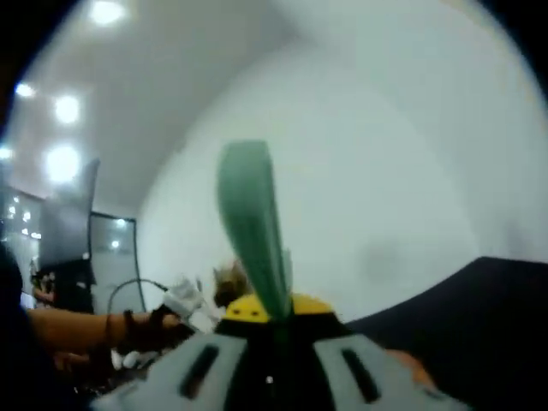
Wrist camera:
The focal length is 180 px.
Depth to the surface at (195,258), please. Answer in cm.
100.9 cm.

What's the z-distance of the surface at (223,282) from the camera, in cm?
71.9 cm.

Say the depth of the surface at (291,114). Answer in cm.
78.9 cm.

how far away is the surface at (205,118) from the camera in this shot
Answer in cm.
127.3 cm.

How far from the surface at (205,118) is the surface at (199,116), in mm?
191 mm.

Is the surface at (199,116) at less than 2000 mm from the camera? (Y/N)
Y.

